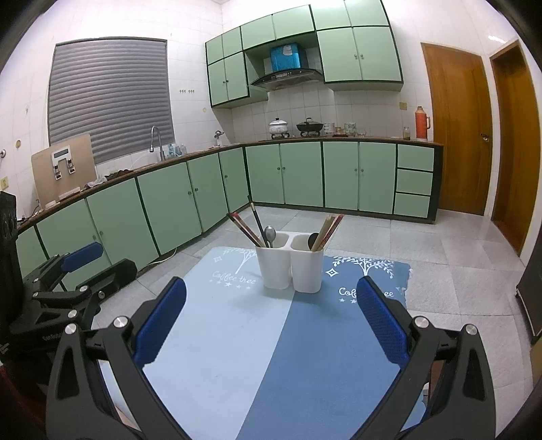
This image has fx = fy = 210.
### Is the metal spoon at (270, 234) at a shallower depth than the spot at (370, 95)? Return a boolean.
True

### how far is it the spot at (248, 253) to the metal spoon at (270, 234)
0.18m

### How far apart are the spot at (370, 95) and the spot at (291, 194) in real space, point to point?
1.50m

